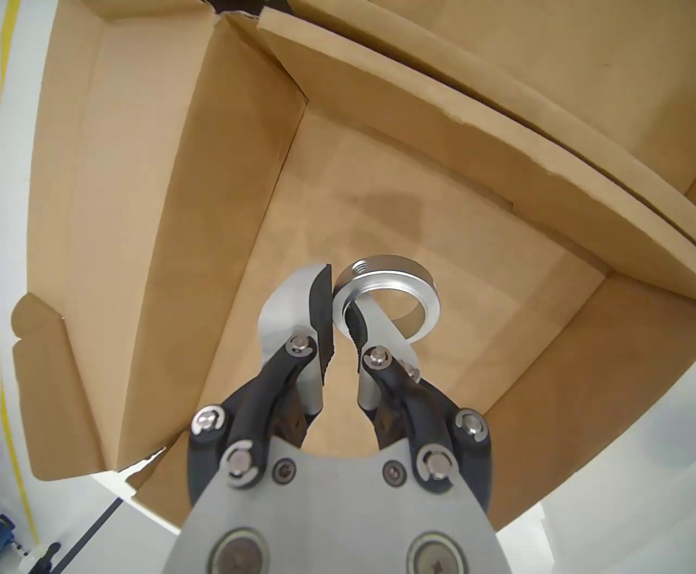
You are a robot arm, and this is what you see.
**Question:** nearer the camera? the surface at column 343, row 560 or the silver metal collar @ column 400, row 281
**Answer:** surface at column 343, row 560

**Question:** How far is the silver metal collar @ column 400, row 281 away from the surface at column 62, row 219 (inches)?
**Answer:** 13.1

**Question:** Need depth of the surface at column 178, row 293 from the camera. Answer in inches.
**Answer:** 5.9

